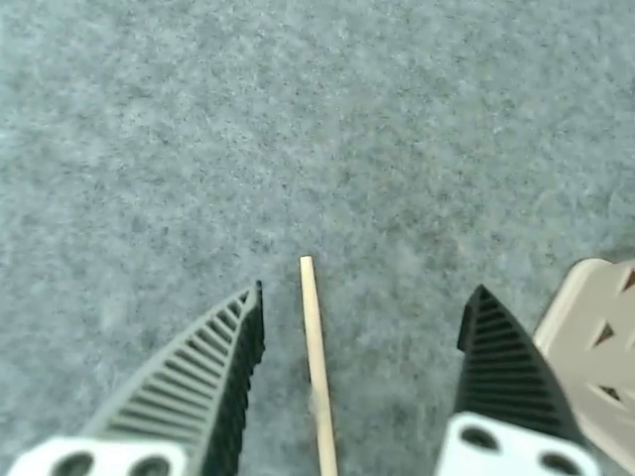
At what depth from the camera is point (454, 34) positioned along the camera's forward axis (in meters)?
0.24

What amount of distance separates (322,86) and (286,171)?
0.05m

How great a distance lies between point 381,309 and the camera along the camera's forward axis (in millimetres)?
189

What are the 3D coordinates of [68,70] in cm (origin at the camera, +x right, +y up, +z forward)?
(-10.3, 7.1, 18.7)

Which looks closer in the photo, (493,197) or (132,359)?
(132,359)

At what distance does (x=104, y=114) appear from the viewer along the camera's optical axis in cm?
18.6

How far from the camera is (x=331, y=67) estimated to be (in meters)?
0.22

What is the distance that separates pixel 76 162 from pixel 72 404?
0.09m

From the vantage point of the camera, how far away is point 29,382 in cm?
15.4

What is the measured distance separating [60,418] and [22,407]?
0.043 feet

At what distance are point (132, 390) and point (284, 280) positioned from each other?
10.1cm

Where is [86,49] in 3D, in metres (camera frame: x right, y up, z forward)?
(-0.097, 0.081, 0.190)

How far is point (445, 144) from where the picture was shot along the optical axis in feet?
0.72

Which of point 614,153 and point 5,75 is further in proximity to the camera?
point 614,153

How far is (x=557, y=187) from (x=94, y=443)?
0.23 metres

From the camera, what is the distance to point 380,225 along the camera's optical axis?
20.0 centimetres

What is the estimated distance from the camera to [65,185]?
17.5cm

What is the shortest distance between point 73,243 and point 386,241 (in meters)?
0.13

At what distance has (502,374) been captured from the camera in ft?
0.30

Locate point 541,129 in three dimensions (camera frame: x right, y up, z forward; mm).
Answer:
(118, 59, 237)
